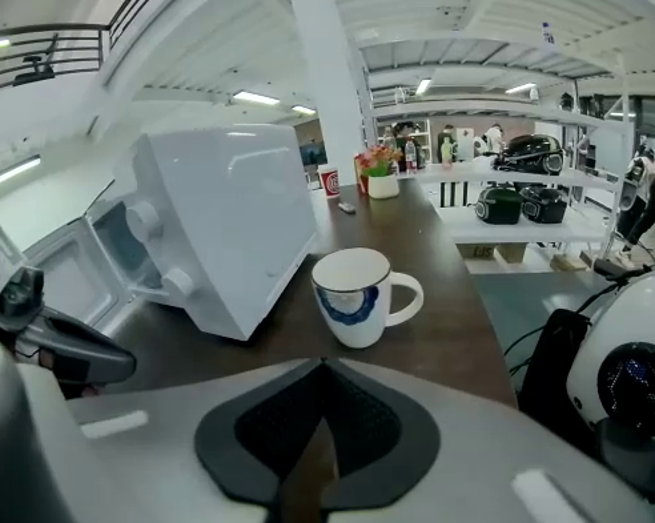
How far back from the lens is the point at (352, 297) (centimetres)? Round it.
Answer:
16
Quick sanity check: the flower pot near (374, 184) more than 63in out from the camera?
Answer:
No.
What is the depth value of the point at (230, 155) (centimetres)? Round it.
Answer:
20
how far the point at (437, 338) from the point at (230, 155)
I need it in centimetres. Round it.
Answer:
31
